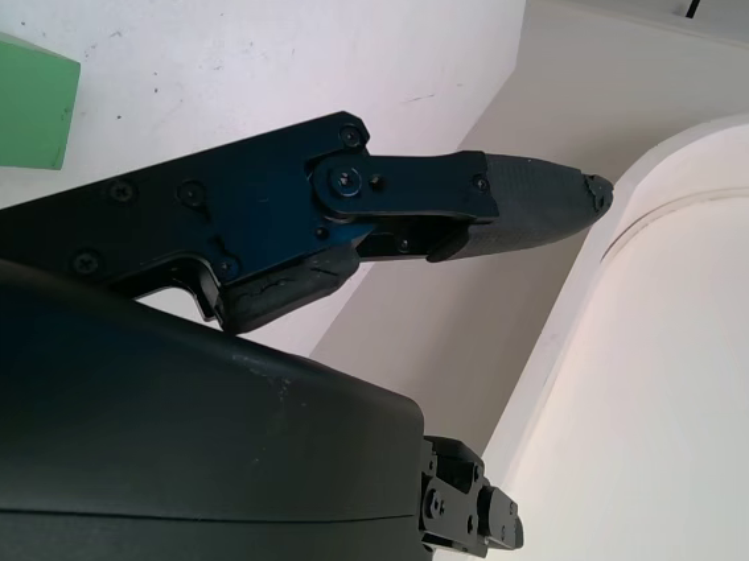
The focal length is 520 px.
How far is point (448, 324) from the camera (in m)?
1.068
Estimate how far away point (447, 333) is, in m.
1.060
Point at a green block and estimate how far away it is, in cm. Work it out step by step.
Position in the image: (12, 89)
Edges: (6, 166), (15, 38)
Apparent size = √((15 − 6)² + (166 − 38)²) = 128 px
Real size ≈ 5.2 cm
Distance = focal length × real size ÷ apparent size = 520 × 5.2 ÷ 128 = 21.1 cm
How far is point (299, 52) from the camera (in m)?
0.426
